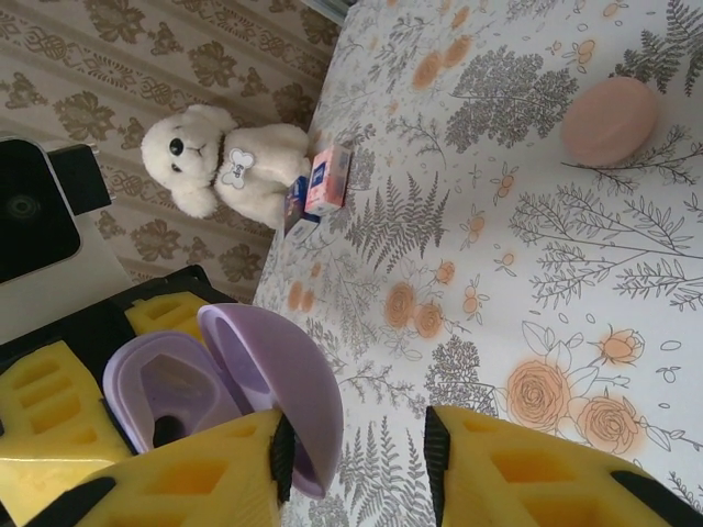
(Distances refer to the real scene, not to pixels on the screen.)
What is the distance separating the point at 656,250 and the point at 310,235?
0.41m

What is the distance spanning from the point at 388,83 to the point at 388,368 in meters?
0.32

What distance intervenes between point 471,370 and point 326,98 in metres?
0.49

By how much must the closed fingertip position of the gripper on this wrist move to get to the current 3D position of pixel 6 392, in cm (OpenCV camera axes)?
(-8.9, -0.3, 1.3)

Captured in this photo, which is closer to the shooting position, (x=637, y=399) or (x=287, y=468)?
(x=287, y=468)

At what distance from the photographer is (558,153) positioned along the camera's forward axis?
275mm

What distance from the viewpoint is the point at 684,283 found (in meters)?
0.20

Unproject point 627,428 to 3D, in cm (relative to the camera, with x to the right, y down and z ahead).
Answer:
(13.1, 7.9, 20.3)

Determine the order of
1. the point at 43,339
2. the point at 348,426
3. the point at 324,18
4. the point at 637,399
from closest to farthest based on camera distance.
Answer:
the point at 43,339, the point at 637,399, the point at 348,426, the point at 324,18

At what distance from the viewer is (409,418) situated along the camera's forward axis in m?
0.33

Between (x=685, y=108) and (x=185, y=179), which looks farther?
(x=185, y=179)

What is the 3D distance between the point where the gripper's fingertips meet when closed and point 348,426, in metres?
0.32

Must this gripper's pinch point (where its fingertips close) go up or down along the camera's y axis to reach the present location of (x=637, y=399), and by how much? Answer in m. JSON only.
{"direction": "down", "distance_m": 0.029}

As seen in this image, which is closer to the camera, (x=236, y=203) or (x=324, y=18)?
(x=236, y=203)

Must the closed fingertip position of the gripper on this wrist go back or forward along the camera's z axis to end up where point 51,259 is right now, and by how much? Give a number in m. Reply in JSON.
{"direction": "forward", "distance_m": 0.048}

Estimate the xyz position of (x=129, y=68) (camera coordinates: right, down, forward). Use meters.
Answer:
(-0.318, -0.274, 0.598)

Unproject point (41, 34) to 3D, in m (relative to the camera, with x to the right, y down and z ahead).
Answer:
(-0.404, -0.295, 0.547)

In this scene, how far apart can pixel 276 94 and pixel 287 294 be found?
345 mm

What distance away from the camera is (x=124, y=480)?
63 mm

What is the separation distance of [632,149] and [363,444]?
0.29m

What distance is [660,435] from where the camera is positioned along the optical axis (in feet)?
0.63

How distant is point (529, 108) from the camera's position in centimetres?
30.5

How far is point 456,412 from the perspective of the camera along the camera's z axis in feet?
0.28

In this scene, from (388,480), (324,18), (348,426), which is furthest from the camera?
(324,18)

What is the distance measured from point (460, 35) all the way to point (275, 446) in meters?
0.42

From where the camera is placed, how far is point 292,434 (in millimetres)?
91

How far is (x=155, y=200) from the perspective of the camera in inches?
25.54
